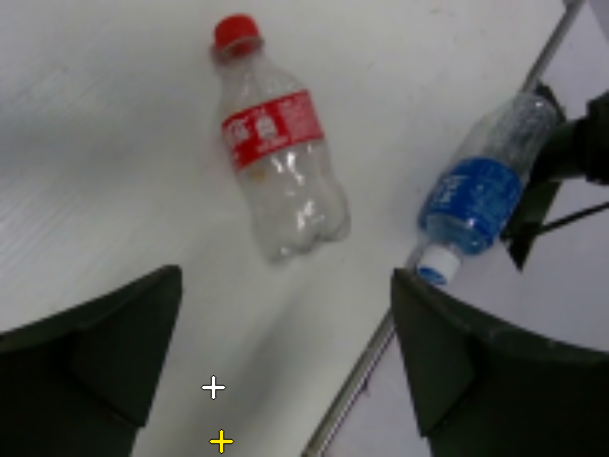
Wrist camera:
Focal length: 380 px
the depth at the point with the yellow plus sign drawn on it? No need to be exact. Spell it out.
twenty-five centimetres
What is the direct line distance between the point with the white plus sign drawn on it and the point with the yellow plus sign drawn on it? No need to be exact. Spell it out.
four centimetres
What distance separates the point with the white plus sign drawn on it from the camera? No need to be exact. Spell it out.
twenty-five centimetres
